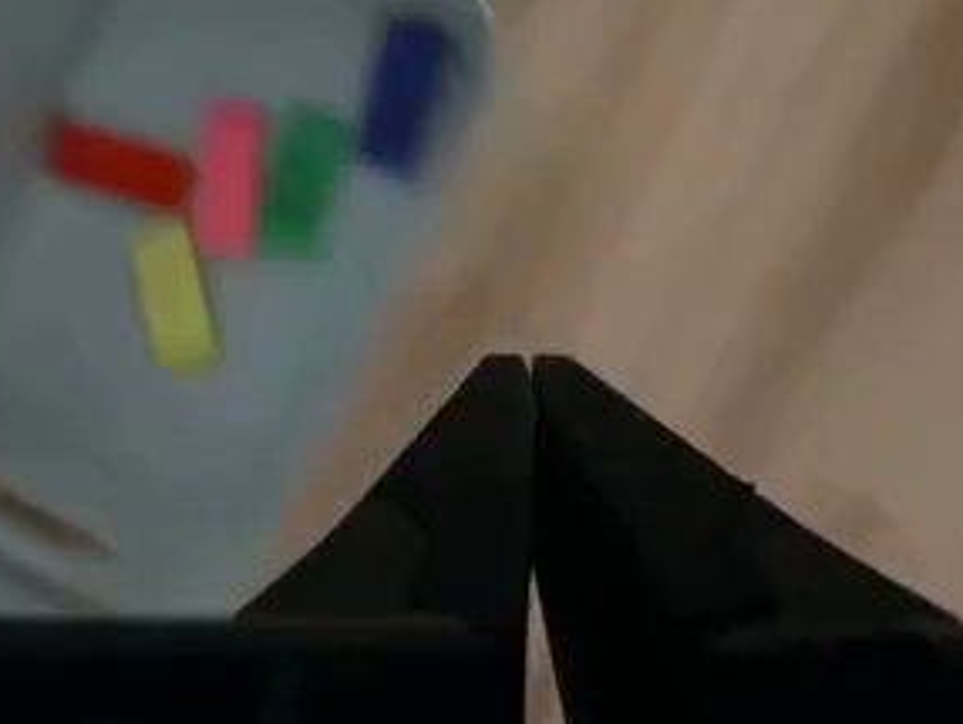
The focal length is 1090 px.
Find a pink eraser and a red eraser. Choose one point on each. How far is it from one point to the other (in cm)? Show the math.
Pink eraser: pixel (234, 119), depth ≈ 35.9 cm
Red eraser: pixel (99, 163), depth ≈ 36.4 cm
Offset in the image plane ≈ 4.8 cm
Depth offset = 36.4 − 35.9 = 0.5 cm
Distance = √(offset in the image plane² + depth offset²) = √(4.8² + 0.5²) = 4.8 cm
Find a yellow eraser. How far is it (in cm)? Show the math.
Position in the image: (166, 271)
Edges: (156, 222), (187, 367)
Apparent size = √((187 − 156)² + (367 − 222)²) = 148 px
Physical size ≈ 4.9 cm
Depth = focal length × physical size / apparent size = 1090 × 4.9 / 148 = 36.1 cm
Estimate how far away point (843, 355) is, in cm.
36.3
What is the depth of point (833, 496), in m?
0.364
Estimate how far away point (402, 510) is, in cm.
7.3
